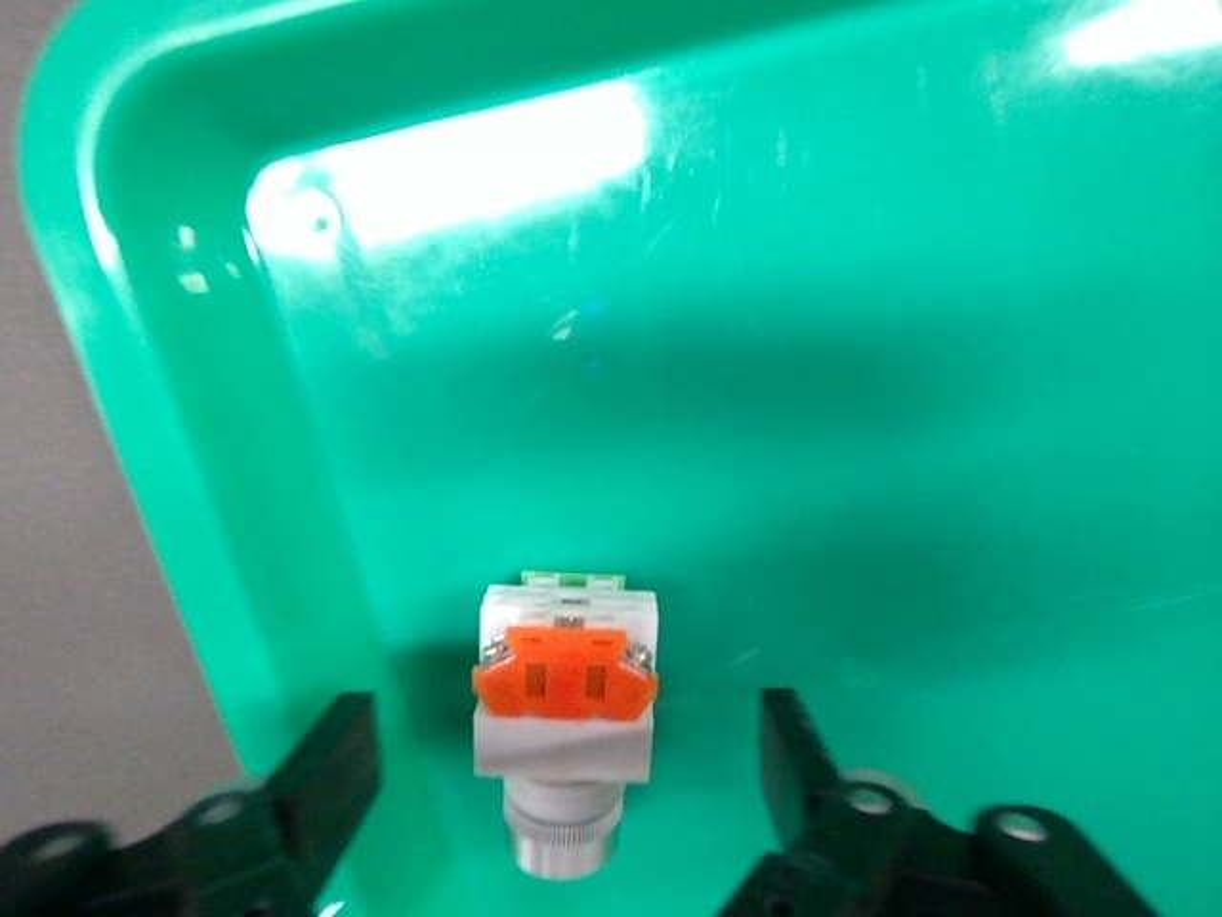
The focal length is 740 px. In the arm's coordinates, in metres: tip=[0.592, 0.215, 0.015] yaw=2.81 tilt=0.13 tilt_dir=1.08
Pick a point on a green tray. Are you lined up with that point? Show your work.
Green tray: pixel (795, 314)
Going straight down, the gripper lands at: (570, 746)
Gap right in the picture: about 0.051 m
Gap up in the picture: about 0.094 m
Picture right, in the arm's axes = (cos(yaw), sin(yaw)) = (cos(2.81), sin(2.81)) = (-0.946, 0.326)
Picture up, in the arm's axes = (-sin(yaw), cos(yaw)) = (-0.326, -0.946)
Move = gap right * picture right + gap up * picture up = 0.051 * (-0.946, 0.326) + 0.094 * (-0.326, -0.946) = (-0.079, -0.072) m
Goal = tip + move = (0.592, 0.215) + (-0.079, -0.072) = (0.513, 0.143) m
Length of the move = sqrt((-0.079)^2 + (-0.072)^2) = 0.107 m
Lined up (within 0.02 m)? 0.107 >= 0.02, so no
